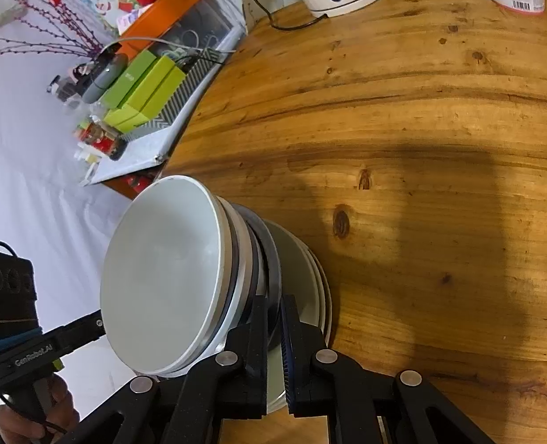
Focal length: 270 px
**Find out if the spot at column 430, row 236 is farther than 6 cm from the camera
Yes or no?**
yes

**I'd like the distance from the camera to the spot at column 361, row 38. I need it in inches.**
10.9 in

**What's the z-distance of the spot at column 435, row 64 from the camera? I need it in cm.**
19.8 cm

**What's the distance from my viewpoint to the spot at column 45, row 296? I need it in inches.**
31.0 in

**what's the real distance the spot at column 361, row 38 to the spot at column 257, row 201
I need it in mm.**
253 mm

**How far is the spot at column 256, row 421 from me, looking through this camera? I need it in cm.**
16.1 cm

